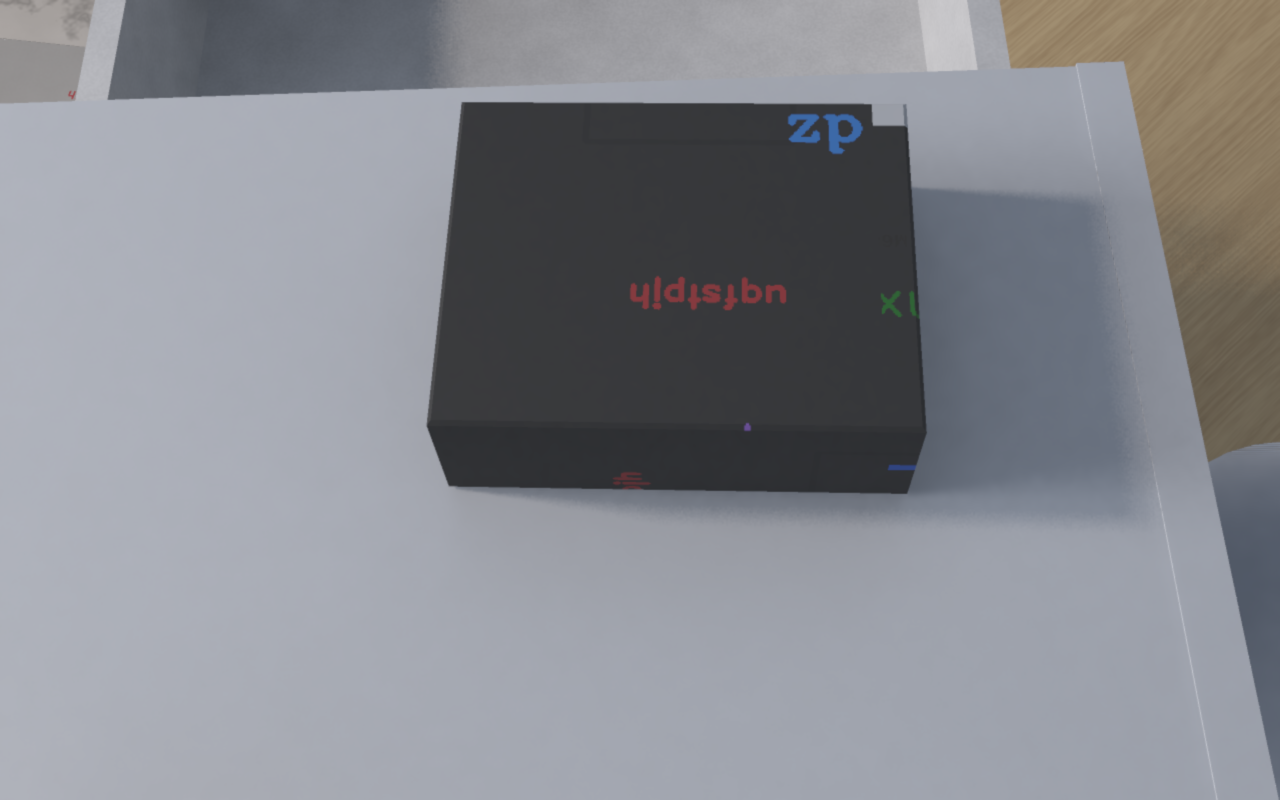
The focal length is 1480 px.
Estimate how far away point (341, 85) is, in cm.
43.3
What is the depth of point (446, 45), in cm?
43.8
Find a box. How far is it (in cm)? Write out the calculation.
Pixel: (680, 299)
Endpoints: (441, 294), (918, 299)
Span in the image = sqrt((918 - 441)**2 + (299 - 294)**2) = 477 px
Real span ~ 8.7 cm
Depth = focal length * real span / span in the image = 1480 * 8.7 / 477 = 27.0 cm
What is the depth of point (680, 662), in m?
0.269
